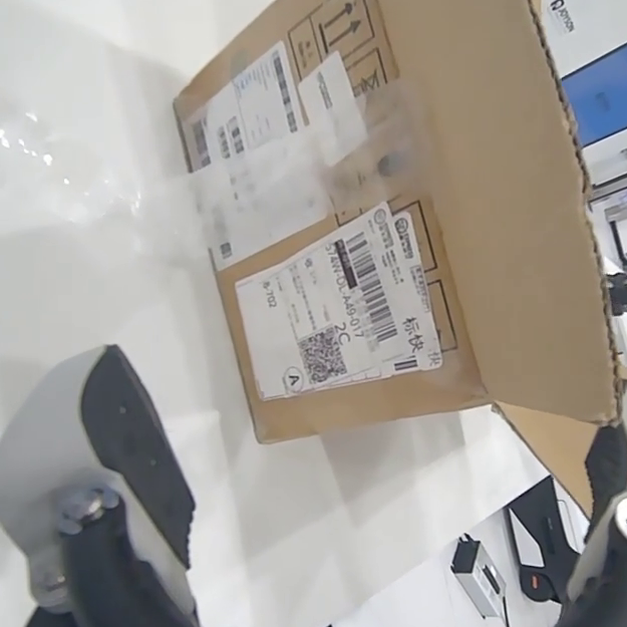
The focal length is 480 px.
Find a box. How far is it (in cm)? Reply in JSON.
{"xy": [425, 7], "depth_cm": 16.8}
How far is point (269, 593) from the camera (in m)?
0.290
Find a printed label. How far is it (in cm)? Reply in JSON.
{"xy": [345, 313], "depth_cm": 24.9}
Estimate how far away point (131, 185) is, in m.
0.276
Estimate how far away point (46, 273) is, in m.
0.228
